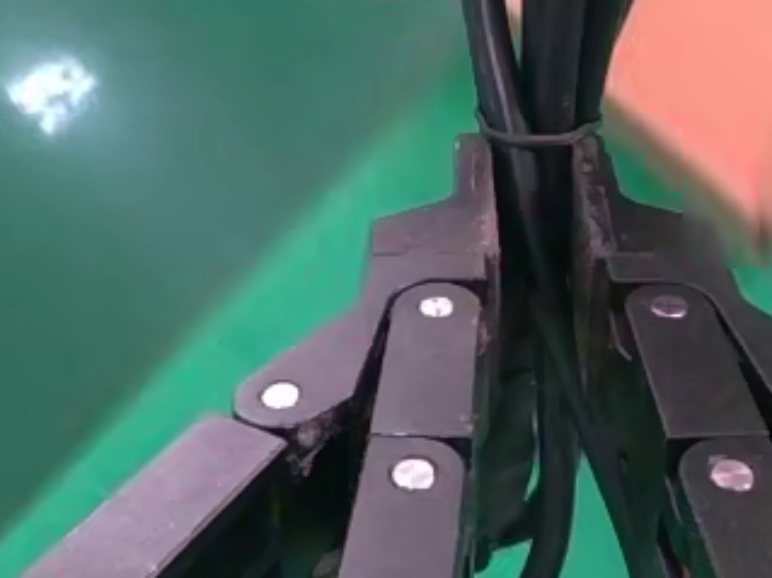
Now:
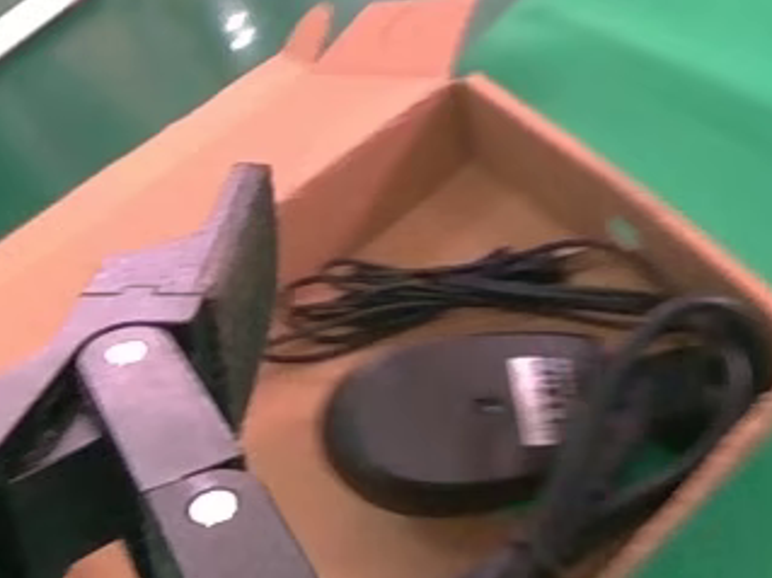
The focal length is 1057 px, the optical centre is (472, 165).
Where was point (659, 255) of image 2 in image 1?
out of view
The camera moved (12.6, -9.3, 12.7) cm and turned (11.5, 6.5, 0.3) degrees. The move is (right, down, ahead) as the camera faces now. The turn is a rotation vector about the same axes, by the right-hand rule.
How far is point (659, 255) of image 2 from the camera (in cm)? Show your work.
Same point in image 1: out of view, so can't triangulate
Depth by eye ≈ 38.4 cm
